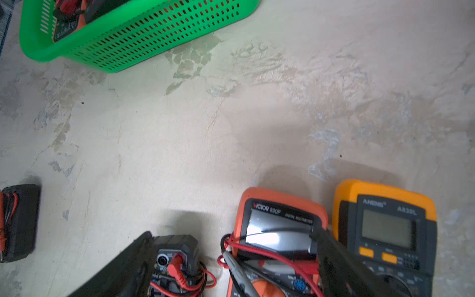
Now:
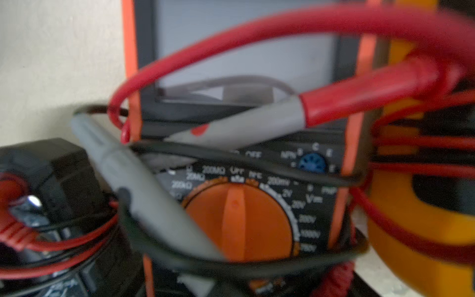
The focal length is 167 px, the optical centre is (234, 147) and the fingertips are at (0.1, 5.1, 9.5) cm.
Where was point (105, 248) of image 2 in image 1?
[200, 293]
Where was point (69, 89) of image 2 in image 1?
[190, 204]
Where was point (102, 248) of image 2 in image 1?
[199, 294]
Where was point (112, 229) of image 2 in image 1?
[202, 284]
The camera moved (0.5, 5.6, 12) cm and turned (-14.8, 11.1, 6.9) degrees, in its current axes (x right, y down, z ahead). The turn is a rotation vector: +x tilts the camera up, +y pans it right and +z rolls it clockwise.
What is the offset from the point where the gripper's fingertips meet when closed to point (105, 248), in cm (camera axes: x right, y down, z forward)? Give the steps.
Same point in image 1: (200, 293)
Lens distortion: small
Corrected for the turn = (200, 293) rotated by (14.8, -11.1, -6.9) degrees = (187, 238)
Shift in x = 187 - 105 = 82 px
Pixels from centre = 187 - 234 = -47 px
Depth = (focal length × move right - pixels from centre × move ahead) / shift = (167 × 0.5 - (-47) × 12) / 82 = (83.5 - (-564)) / 82 = 647.5 / 82 = 7.9 cm
Right of the camera ≈ -6.1 cm
Down from the camera ≈ 4.5 cm
Offset = (right, down, depth) - fingertips = (-6.1, 4.5, 7.9) - (0.1, 5.1, 9.5) = (-6.2, -0.6, -1.6) cm
Between the fingers? no
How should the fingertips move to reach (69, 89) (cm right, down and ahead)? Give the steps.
Same point in image 1: (190, 204)
Lens distortion: small
Corrected for the turn = (190, 204) rotated by (14.8, -11.1, -6.9) degrees = (162, 168)
Shift in x = 162 - 69 = 93 px
Pixels from centre = 162 - 234 = -72 px
Depth = (focal length × move right - pixels from centre × move ahead) / shift = (167 × 0.5 - (-72) × 12) / 93 = (83.5 - (-864)) / 93 = 947.5 / 93 = 10.2 cm
Right of the camera ≈ -10.1 cm
Down from the camera ≈ -3.3 cm
Offset = (right, down, depth) - fingertips = (-10.1, -3.3, 10.2) - (0.1, 5.1, 9.5) = (-10.2, -8.4, 0.7) cm
Between the fingers? no
